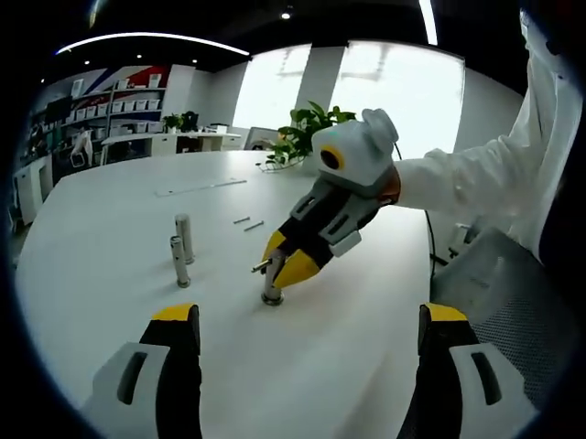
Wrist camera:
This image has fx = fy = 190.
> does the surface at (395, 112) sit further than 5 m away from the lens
no
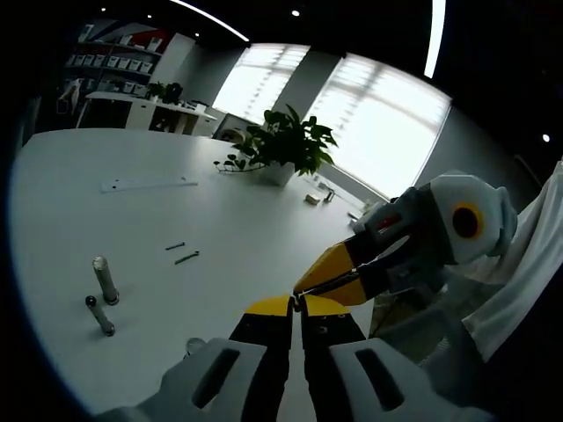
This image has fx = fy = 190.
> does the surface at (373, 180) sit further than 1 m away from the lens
yes
